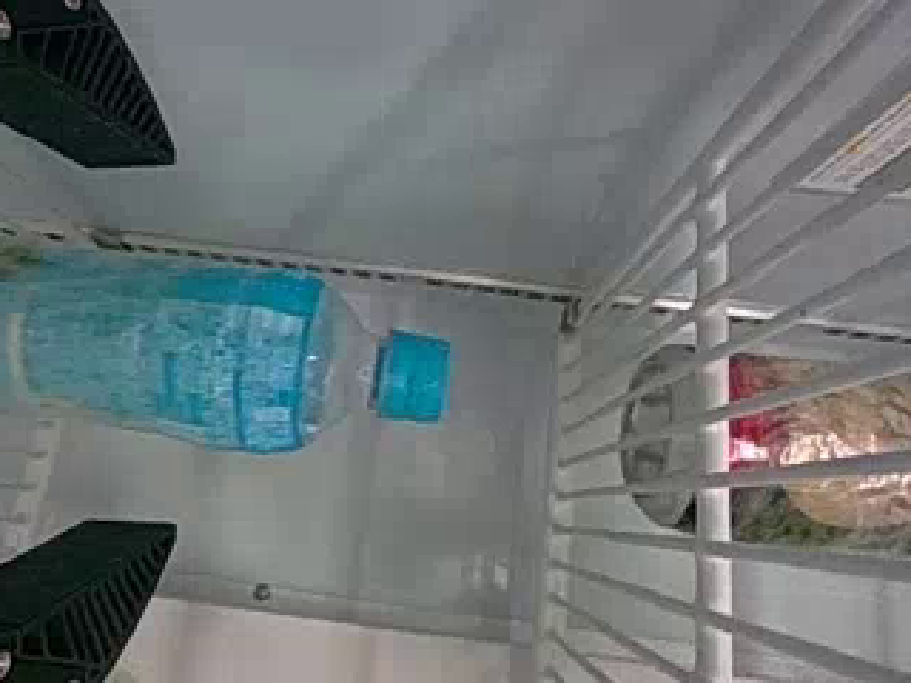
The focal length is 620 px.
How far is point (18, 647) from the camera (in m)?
0.110
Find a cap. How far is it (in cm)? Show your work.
Position in the image: (417, 377)
Edge pixels: (407, 418), (415, 333)
Span in the image = sqrt((415 - 407)^2 + (418 - 333)^2) = 85 px
Actual span: about 2.8 cm
Distance from the camera = focal length * actual span / span in the image = 620 * 2.8 / 85 = 20.4 cm
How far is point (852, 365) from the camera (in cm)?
11.4
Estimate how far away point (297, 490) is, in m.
0.360
